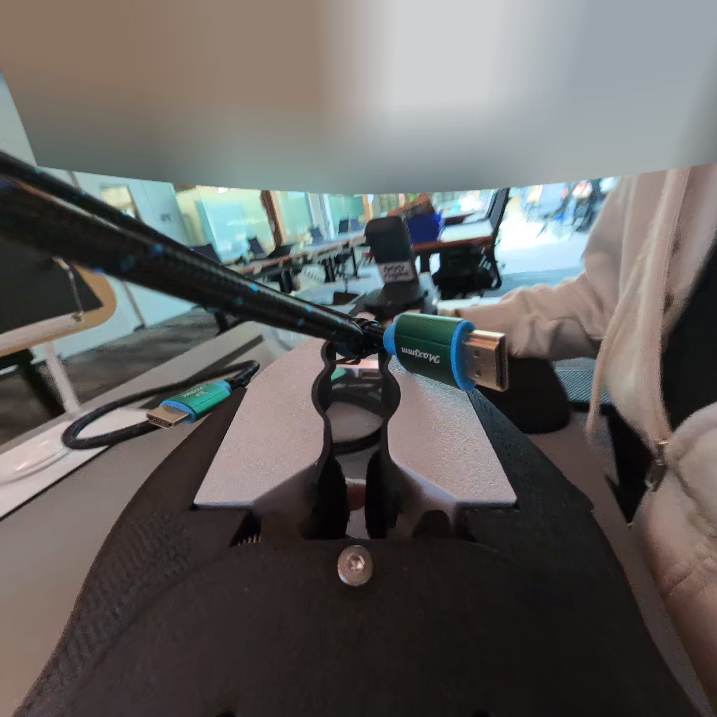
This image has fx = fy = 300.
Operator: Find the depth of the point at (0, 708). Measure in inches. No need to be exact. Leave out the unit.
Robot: 7
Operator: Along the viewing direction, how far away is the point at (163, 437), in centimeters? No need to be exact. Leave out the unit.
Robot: 39
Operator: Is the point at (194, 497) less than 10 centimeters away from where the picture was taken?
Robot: Yep
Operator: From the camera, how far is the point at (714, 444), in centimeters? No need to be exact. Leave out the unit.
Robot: 14
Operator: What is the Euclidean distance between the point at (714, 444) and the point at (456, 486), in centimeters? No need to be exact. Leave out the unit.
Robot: 17
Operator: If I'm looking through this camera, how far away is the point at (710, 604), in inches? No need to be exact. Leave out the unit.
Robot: 6
